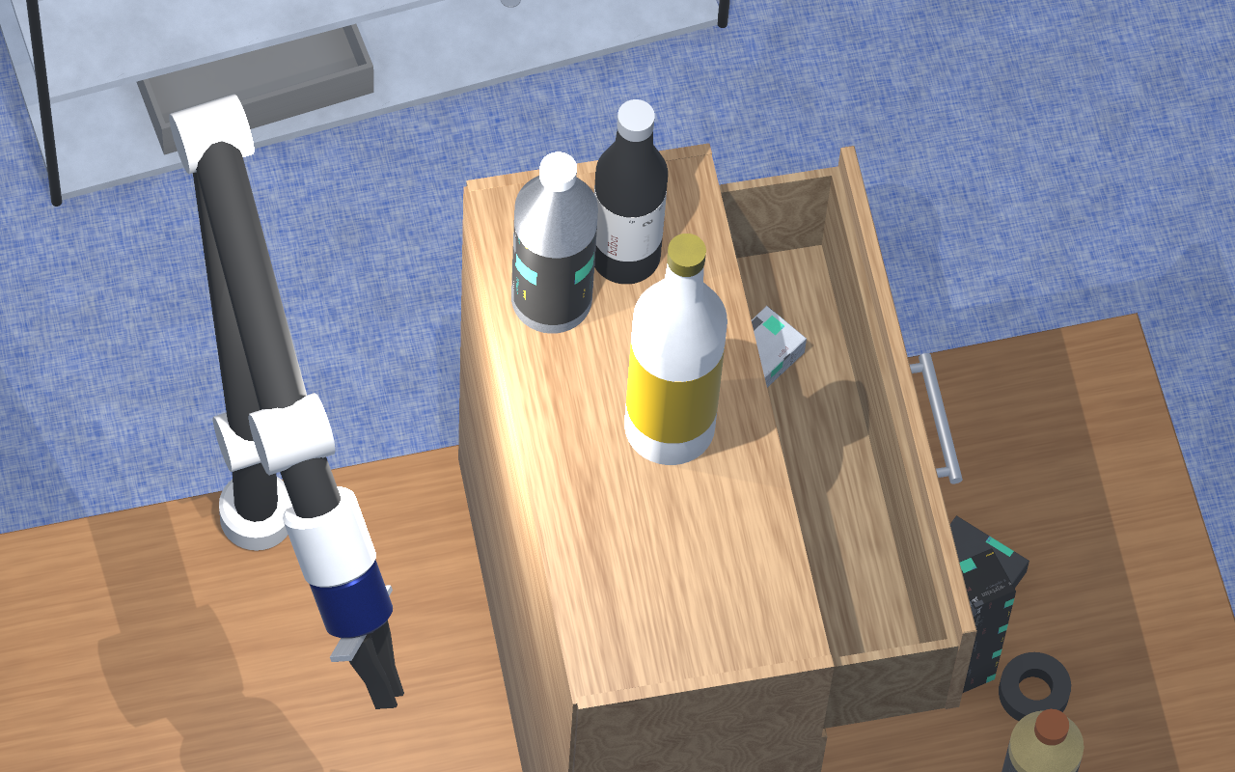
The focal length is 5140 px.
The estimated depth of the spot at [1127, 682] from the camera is 4.78 metres.
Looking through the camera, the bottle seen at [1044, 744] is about 4.60 metres away.
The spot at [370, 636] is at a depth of 4.30 metres.
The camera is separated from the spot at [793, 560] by 4.25 metres.
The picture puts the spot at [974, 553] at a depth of 4.80 metres.
